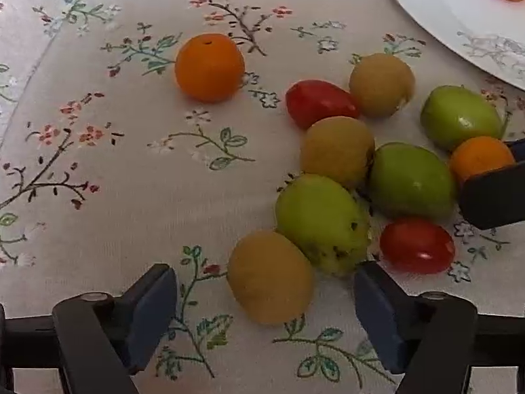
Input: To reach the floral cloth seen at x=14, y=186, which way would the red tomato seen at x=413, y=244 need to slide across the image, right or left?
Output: left
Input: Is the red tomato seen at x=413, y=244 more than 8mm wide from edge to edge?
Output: Yes.
